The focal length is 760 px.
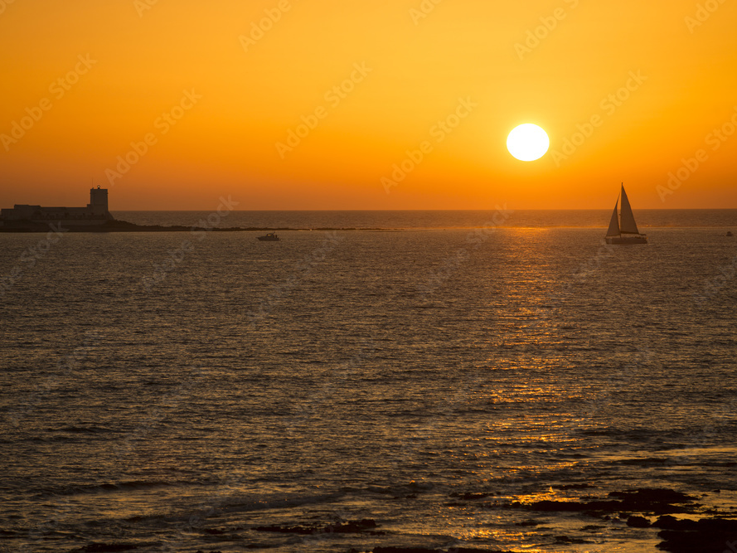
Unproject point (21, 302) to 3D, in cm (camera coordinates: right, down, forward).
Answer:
(-3447, 256, 7538)

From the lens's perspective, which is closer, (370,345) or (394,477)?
(394,477)

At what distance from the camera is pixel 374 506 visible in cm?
2128

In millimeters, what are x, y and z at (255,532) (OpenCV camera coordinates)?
(-2888, 6564, 19433)

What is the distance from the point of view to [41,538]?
19.2 meters

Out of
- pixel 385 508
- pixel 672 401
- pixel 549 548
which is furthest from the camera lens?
pixel 672 401

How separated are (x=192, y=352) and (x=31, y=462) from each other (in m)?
22.7

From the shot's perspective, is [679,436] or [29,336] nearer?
[679,436]

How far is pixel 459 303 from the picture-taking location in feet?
255

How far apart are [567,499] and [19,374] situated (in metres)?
31.0

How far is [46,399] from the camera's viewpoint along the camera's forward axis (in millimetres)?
34650

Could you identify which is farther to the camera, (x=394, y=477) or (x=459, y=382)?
(x=459, y=382)

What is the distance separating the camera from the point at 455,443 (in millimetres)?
27644

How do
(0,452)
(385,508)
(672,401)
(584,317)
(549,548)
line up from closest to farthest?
(549,548), (385,508), (0,452), (672,401), (584,317)

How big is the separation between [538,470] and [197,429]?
1339 centimetres

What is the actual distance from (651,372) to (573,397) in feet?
26.4

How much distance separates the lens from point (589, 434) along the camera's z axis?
28936 mm

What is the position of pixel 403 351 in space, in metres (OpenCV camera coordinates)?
(2.22, 4.82, 48.40)

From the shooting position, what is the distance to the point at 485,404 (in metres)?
34.0

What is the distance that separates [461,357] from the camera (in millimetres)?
46197

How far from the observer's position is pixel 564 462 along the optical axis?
82.9ft

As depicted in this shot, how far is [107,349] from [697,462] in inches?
1452

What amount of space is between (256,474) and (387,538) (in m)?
6.85
